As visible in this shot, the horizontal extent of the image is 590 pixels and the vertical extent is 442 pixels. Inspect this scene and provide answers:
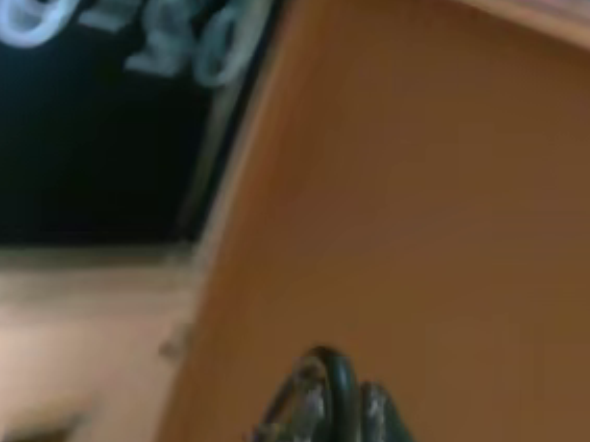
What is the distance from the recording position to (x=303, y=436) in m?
0.076

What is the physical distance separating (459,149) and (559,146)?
9.2 cm

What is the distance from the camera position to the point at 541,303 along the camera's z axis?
1.863ft

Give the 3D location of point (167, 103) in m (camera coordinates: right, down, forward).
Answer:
(-0.128, -0.121, 0.696)

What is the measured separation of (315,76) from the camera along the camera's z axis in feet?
2.299

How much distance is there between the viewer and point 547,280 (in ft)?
1.851

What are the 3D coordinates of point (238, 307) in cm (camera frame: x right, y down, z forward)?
(-6.0, 9.3, 76.2)

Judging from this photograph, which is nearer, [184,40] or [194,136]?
[184,40]

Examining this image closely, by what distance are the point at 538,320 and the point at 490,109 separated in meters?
0.189

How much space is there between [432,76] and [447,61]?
0.019 metres

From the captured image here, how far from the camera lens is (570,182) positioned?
0.553m

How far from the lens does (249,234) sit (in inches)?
29.65

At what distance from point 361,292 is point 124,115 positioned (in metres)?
0.289

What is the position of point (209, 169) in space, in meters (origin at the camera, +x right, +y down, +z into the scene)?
(-0.094, -0.059, 0.772)

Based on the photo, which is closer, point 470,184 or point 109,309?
point 470,184

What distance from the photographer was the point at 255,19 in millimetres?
729

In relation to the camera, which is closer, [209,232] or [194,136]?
[194,136]

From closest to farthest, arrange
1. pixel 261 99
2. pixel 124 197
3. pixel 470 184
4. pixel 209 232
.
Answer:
1. pixel 470 184
2. pixel 124 197
3. pixel 261 99
4. pixel 209 232

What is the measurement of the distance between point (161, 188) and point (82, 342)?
0.174 meters

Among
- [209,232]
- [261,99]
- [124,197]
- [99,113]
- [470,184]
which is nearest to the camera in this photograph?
[470,184]

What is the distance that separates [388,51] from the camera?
0.651 metres

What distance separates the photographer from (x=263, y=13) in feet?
2.415

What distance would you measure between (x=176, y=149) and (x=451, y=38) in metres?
0.310
